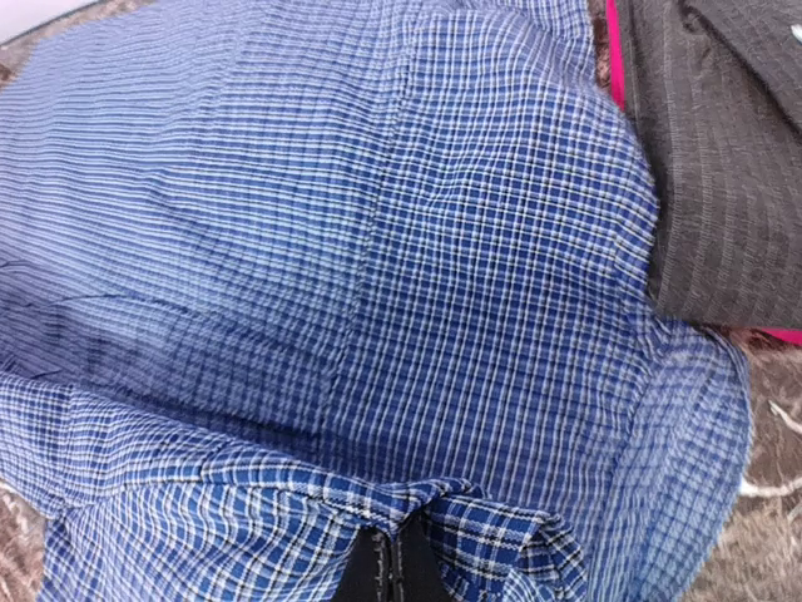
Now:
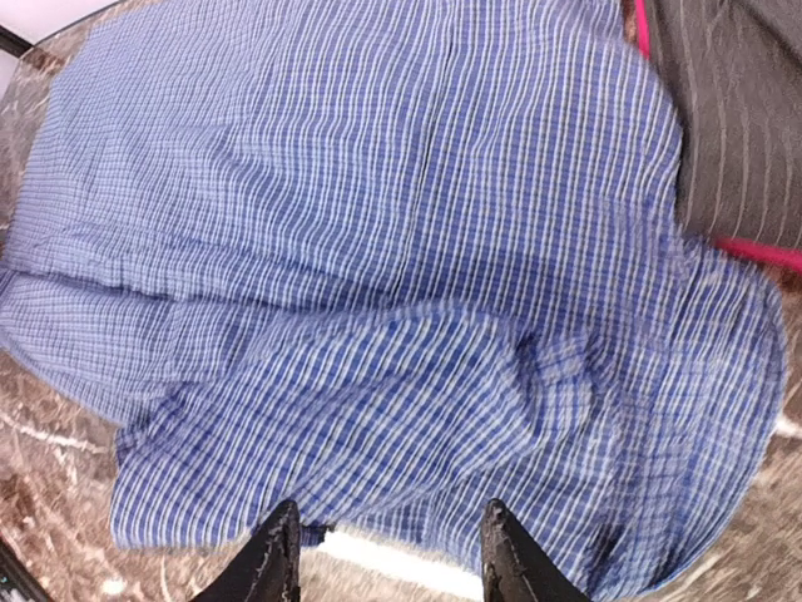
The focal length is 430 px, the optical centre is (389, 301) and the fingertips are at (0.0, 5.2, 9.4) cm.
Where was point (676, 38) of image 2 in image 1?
[656, 88]
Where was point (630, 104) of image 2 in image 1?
[602, 164]
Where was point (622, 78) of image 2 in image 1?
[594, 134]
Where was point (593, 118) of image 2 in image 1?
[560, 179]
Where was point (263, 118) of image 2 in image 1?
[203, 159]
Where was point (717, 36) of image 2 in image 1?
[703, 91]
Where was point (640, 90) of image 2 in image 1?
[614, 148]
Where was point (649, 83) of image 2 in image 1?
[624, 140]
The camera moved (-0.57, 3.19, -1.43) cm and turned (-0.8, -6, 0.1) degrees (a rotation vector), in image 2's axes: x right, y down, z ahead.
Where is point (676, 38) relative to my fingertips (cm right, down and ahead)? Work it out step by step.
Same point in image 1: (656, 88)
Lens distortion: too large to triangulate
Depth by eye ≈ 14.8 cm
Right of the camera ≈ 13.8 cm
Down from the camera ≈ -12.7 cm
From the fingertips = (right, down, depth) - fingertips = (13.8, -12.7, 14.8) - (0.0, 5.2, 9.4) = (13.8, -17.9, 5.4) cm
Between the fingers? no
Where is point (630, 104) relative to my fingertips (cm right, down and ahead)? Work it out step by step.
Same point in image 1: (602, 164)
Lens distortion: too large to triangulate
Depth by eye ≈ 16.2 cm
Right of the camera ≈ 11.1 cm
Down from the camera ≈ -9.1 cm
From the fingertips = (right, down, depth) - fingertips = (11.1, -9.1, 16.2) - (0.0, 5.2, 9.4) = (11.1, -14.3, 6.8) cm
Between the fingers? no
